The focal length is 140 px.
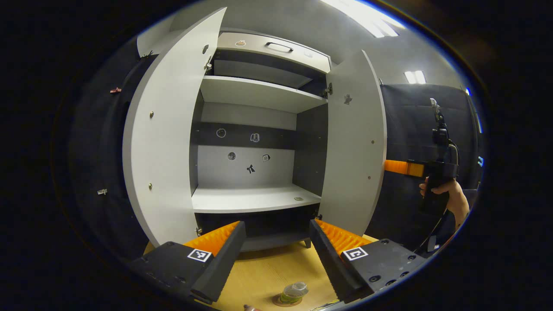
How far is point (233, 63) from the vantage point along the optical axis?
1.461 ft

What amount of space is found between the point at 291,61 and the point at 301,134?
1.341 ft

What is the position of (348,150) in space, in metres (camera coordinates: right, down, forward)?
(0.234, -0.028, 0.403)

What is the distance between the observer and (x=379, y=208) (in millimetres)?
803

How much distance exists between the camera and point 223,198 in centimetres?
45.7

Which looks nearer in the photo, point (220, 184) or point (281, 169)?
point (220, 184)

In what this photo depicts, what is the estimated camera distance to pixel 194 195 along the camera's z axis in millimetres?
430

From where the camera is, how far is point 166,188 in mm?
175

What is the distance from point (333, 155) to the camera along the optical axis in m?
0.47

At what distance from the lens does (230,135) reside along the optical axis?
613mm

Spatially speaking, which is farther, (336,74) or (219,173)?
(219,173)

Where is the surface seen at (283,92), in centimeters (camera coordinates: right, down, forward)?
(2.7, -27.6, 45.7)

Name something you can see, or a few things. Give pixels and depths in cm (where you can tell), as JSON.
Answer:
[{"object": "round coaster", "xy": [277, 301]}, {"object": "small clear bottle", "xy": [294, 291]}, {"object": "grey cabinet", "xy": [254, 201], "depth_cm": 46.7}, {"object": "drawer", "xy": [272, 46]}]

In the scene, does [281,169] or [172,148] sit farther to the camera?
[281,169]

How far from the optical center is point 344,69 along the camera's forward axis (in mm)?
376

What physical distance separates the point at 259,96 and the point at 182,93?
356 mm

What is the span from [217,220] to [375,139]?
29.54 inches

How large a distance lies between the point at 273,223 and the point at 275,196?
0.22 metres
